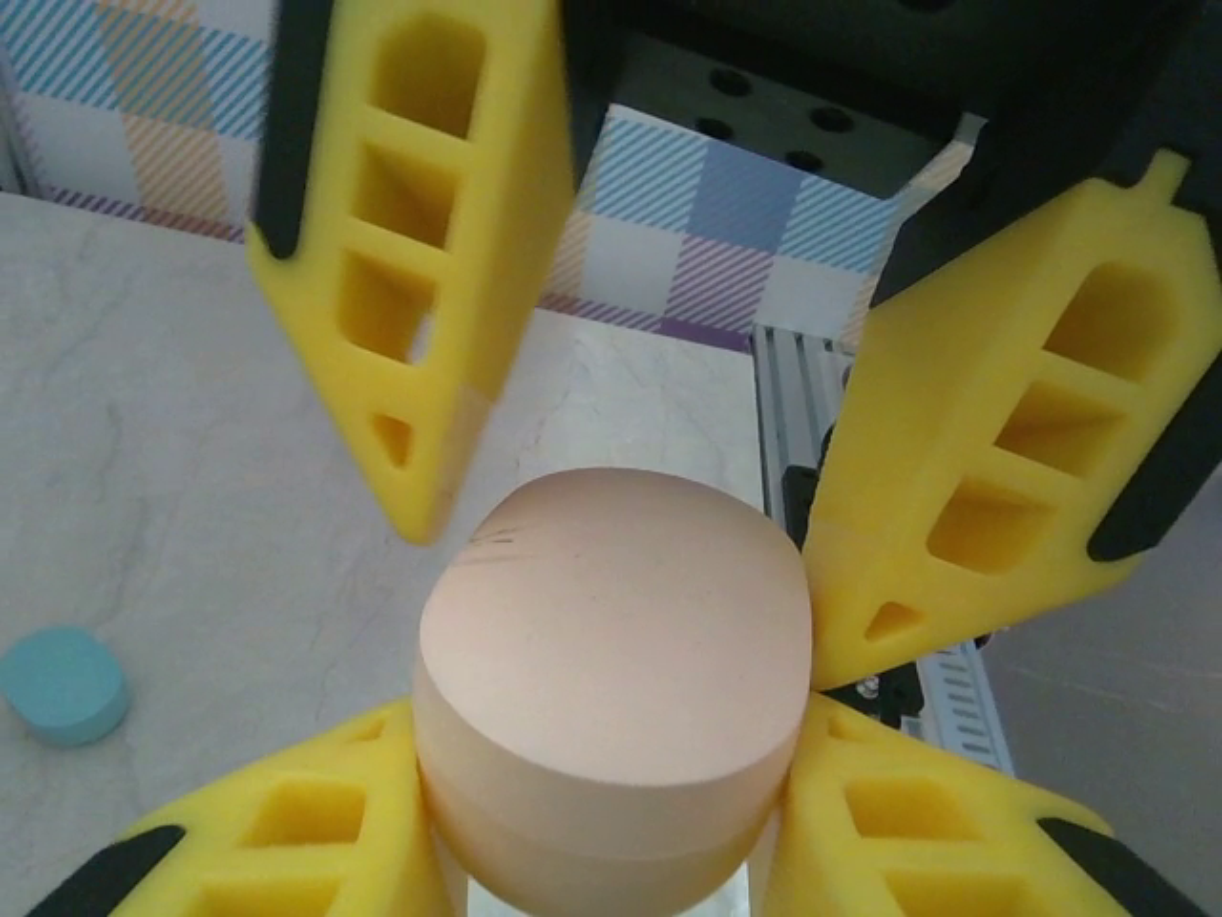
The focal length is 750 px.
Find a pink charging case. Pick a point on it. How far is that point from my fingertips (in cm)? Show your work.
Where the fingertips would meet: at (606, 744), depth ≈ 9.3 cm
Pink charging case: at (611, 612), depth ≈ 7.4 cm
Ahead = object depth - fingertip depth = 7.4 - 9.3 = -1.9 cm
Right of the fingertips ≈ 0.0 cm
Down from the fingertips ≈ -2.0 cm
Distance = √(ahead² + right² + down²) = √((-1.9)² + 0.0² + (-2.0)²) = 2.8 cm
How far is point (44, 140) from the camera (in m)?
0.702
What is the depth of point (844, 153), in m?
0.117
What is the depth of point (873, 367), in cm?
10.6
